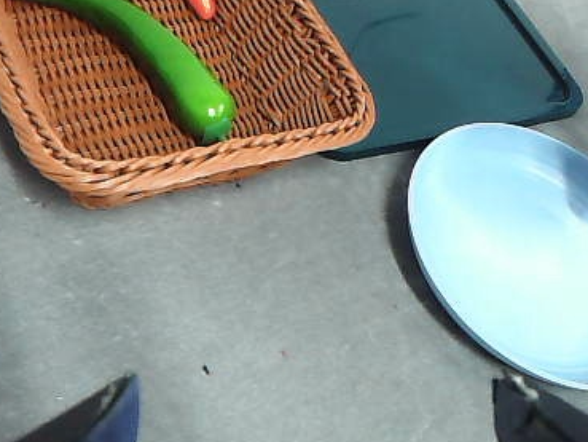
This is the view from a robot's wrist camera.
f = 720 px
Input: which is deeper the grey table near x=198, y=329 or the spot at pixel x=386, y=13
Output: the spot at pixel x=386, y=13
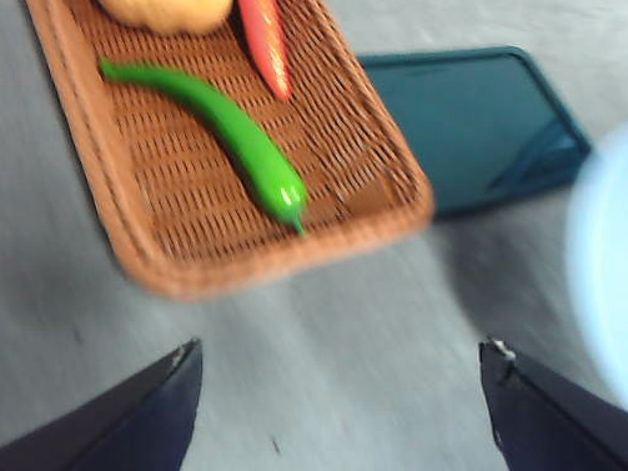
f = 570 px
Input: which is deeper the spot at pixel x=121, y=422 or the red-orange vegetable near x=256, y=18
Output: the red-orange vegetable near x=256, y=18
